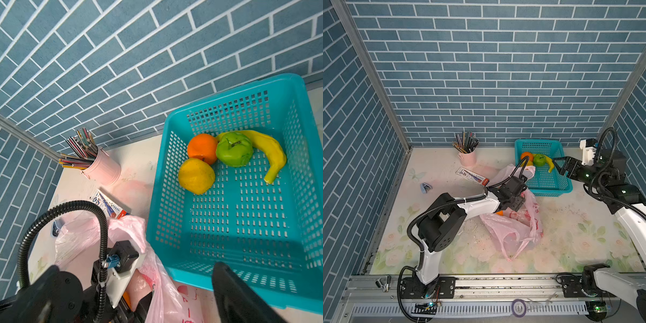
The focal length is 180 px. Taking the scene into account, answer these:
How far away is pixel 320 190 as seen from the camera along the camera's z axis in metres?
0.27

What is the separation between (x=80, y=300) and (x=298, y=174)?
37.4 centimetres

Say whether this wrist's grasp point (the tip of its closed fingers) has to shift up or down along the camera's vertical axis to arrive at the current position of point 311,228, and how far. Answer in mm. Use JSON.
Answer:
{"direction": "down", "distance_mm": 36}

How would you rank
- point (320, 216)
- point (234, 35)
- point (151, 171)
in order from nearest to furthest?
point (320, 216), point (234, 35), point (151, 171)

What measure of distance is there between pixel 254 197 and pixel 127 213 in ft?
1.02

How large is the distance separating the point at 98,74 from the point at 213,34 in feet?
0.96

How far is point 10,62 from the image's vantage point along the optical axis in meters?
0.48

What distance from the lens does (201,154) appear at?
44.6 centimetres

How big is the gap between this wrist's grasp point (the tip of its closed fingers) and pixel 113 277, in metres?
0.20

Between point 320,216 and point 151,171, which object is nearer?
point 320,216

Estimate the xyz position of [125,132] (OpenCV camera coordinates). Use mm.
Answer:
(-143, -102, 691)

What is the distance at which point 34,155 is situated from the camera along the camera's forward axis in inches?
30.92

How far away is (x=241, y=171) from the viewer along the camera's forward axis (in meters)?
0.44

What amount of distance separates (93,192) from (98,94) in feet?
1.06

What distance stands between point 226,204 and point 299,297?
19.8cm

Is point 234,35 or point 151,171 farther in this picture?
point 151,171

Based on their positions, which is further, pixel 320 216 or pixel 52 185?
pixel 52 185

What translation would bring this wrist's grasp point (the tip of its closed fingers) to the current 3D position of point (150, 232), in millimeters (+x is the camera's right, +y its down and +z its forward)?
(-7, 73, 254)

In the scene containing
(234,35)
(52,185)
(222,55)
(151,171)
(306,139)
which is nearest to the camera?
(306,139)

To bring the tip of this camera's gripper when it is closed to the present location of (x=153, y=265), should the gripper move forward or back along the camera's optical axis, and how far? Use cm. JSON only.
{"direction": "forward", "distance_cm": 18.6}

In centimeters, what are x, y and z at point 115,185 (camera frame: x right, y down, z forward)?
(-15.8, 7.7, 60.4)

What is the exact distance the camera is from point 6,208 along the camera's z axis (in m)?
0.65

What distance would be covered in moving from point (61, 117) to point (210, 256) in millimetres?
647

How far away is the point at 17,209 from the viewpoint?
682 mm

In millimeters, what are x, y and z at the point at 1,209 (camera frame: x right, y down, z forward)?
(-641, 179, 630)

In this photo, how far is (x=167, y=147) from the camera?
1.468 ft

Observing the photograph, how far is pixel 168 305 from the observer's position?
27.2 cm
